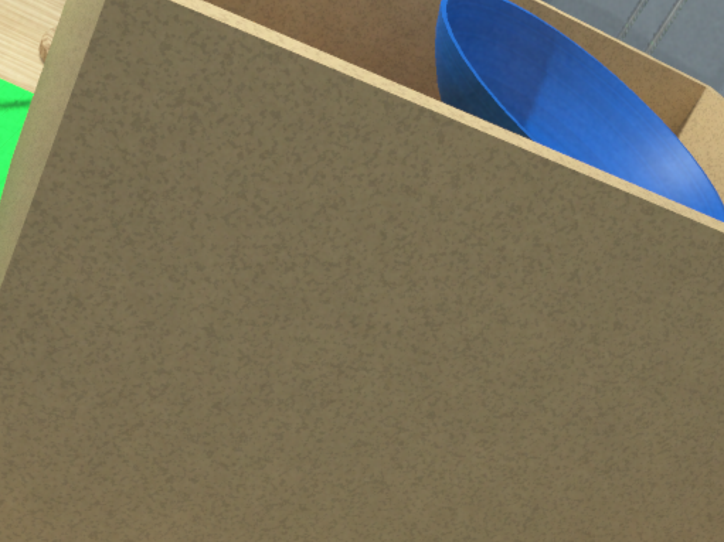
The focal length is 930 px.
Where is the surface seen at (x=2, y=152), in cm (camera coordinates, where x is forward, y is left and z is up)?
(56.8, 21.8, 7.2)

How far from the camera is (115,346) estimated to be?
0.948ft

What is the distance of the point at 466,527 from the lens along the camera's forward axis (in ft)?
1.212

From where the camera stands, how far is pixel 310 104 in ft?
0.836

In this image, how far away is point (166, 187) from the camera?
0.857 ft

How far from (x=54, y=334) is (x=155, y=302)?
0.104ft

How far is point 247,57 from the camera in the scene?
24.4 centimetres

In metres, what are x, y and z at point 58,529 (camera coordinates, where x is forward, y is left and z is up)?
(0.329, 0.106, -0.091)

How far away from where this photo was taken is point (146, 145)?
25.3 centimetres

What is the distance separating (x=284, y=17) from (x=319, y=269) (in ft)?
0.953

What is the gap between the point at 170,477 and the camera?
32.5 cm

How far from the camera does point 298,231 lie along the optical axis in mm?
277

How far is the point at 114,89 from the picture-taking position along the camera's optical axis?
0.243 meters

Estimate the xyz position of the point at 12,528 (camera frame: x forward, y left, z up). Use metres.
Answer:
(0.325, 0.121, -0.089)
